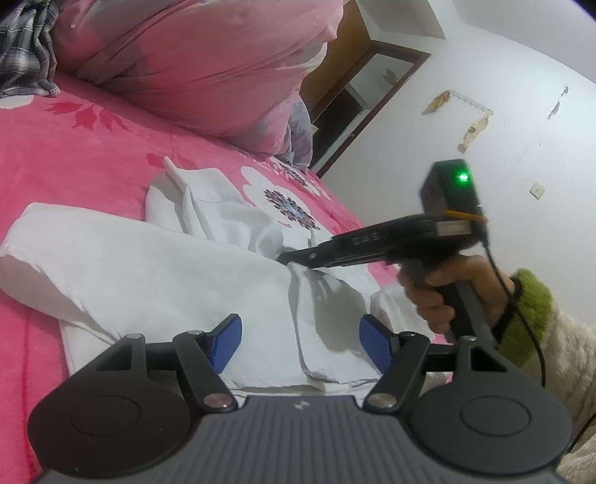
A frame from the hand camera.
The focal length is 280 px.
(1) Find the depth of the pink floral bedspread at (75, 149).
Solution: 7.5 inches
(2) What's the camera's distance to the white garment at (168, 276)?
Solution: 5.6 inches
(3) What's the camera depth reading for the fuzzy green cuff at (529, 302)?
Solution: 7.7 inches
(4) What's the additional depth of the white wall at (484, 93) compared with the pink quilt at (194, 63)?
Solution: 44.4 inches
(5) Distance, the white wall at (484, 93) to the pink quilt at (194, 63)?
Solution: 84.3 inches
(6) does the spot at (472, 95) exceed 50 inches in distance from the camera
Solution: yes
